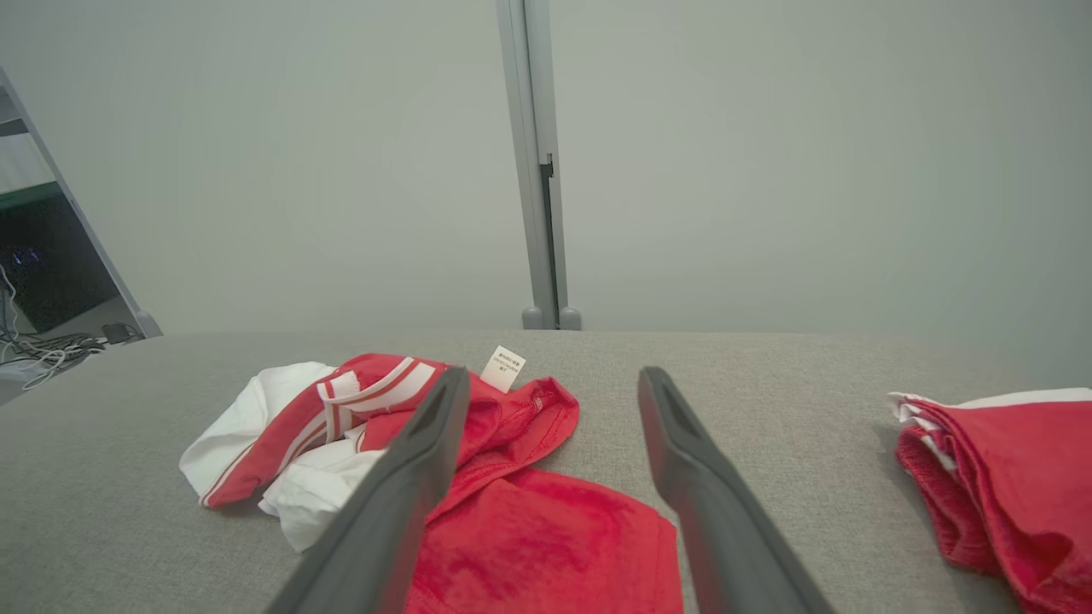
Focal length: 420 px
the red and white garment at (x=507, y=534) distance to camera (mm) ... 205
